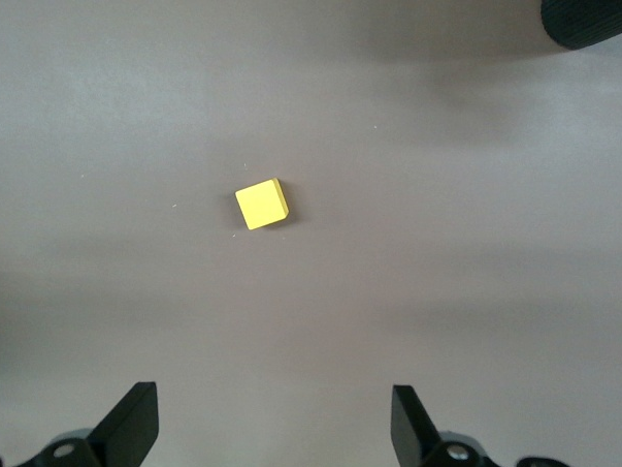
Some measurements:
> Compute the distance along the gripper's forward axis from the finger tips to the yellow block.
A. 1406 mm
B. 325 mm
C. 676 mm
B. 325 mm
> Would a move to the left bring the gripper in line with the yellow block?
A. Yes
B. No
A. Yes
